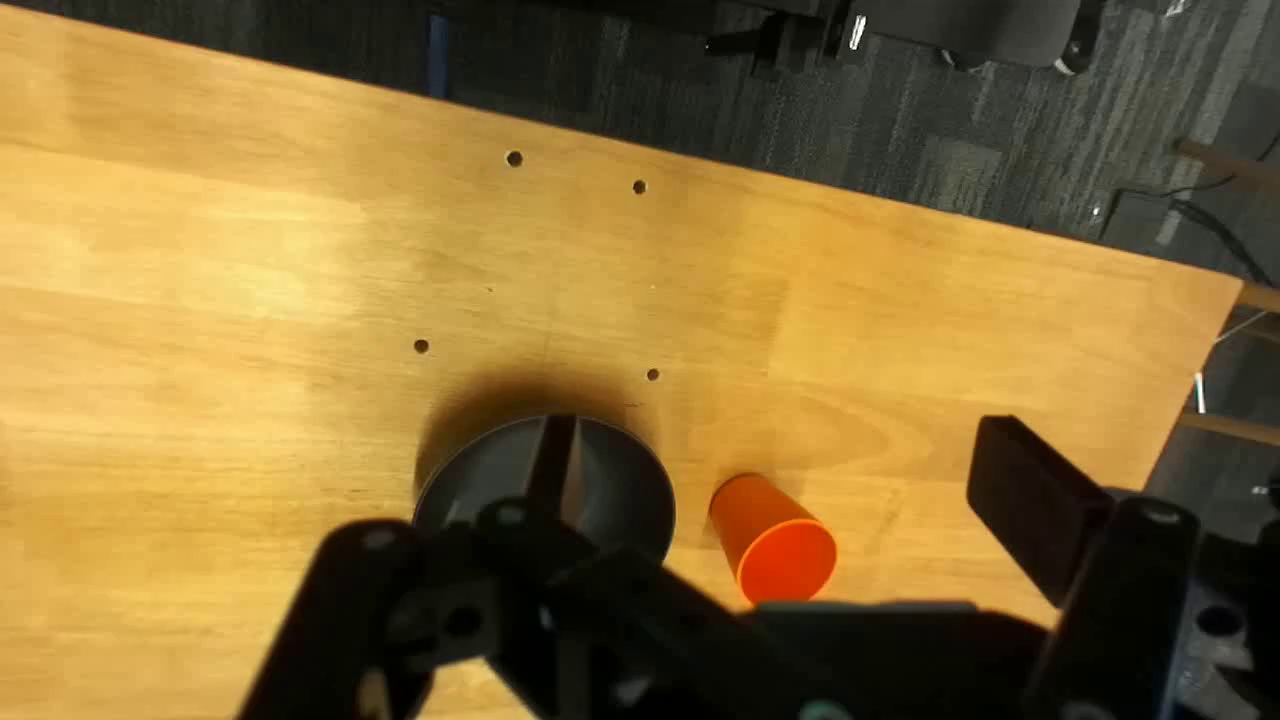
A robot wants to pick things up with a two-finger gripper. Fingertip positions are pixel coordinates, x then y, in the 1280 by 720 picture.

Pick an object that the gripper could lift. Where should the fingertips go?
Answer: [[400, 439], [510, 482]]

